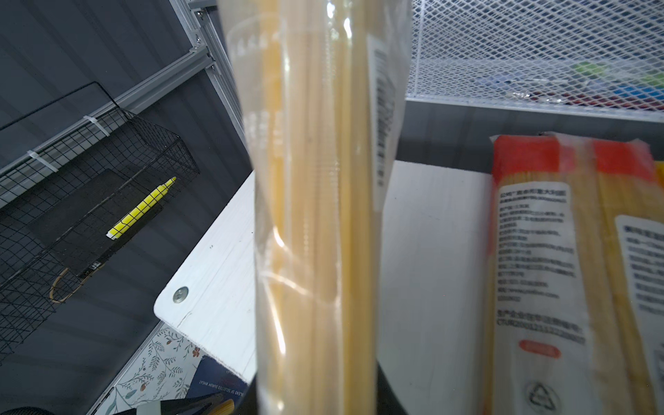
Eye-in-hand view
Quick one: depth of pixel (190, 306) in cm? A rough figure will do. 18
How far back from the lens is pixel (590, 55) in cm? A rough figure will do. 22
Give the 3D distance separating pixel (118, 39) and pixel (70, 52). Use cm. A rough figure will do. 8
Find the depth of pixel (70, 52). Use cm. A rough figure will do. 37
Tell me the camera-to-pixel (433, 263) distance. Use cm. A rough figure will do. 16
